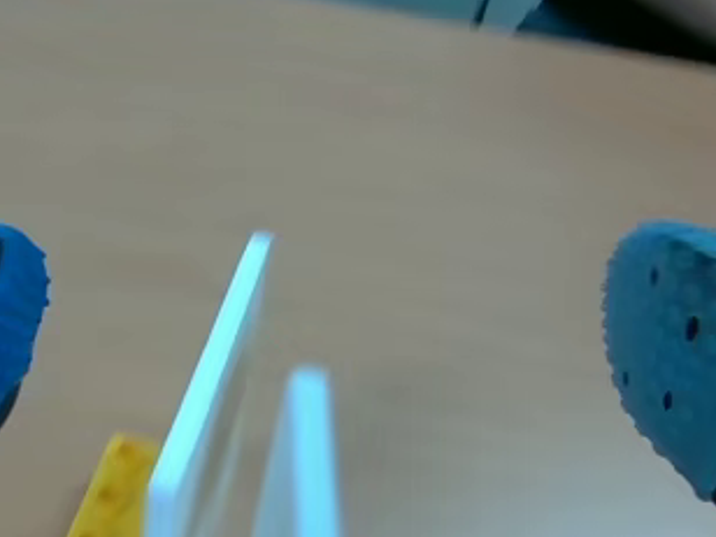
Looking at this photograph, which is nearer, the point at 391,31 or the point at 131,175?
the point at 131,175

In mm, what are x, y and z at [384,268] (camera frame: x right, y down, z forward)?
(10, 0, 380)

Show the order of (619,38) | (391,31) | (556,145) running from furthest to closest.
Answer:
(619,38)
(391,31)
(556,145)

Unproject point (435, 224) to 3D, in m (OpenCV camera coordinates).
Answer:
(0.033, -0.020, 0.410)

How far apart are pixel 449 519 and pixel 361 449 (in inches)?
1.41

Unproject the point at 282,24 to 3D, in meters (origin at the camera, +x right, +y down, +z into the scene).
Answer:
(-0.043, -0.140, 0.516)

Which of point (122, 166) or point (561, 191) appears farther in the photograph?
point (561, 191)

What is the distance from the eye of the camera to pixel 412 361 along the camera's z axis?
34.6 cm

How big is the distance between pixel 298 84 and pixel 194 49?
0.060 meters

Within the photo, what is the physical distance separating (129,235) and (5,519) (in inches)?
5.19

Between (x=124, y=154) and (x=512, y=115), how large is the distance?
0.698 feet

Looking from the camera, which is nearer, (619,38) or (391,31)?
(391,31)

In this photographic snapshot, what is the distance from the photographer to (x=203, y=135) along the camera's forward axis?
420 millimetres

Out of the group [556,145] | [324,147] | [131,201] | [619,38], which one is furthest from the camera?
[619,38]

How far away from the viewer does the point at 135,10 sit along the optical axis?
49.2cm

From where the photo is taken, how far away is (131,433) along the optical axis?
0.292m

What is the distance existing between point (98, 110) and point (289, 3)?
0.551 ft

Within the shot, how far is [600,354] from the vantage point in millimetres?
373

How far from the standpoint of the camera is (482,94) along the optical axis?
19.86 inches

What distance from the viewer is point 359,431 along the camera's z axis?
0.316m

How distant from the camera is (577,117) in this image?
51.0cm

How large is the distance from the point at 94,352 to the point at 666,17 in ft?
2.098

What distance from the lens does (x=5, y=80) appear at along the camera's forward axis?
1.373ft
